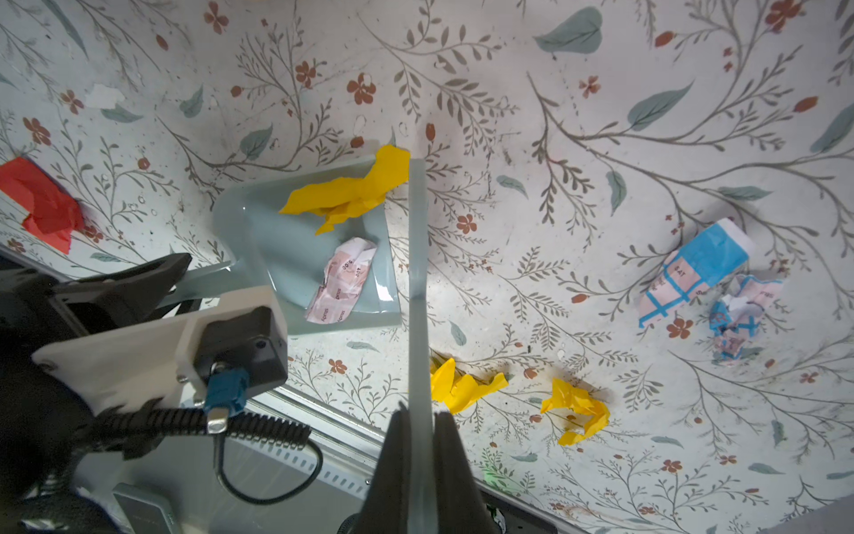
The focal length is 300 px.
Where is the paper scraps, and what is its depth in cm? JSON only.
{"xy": [577, 406], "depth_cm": 25.3}
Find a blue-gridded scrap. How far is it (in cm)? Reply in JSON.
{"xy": [693, 273], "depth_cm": 18.8}
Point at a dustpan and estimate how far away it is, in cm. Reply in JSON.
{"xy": [277, 249], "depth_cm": 23.6}
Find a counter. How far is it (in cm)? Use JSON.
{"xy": [601, 152], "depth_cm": 18.2}
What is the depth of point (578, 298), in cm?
22.7
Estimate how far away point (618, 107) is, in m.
0.171
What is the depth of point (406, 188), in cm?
20.7
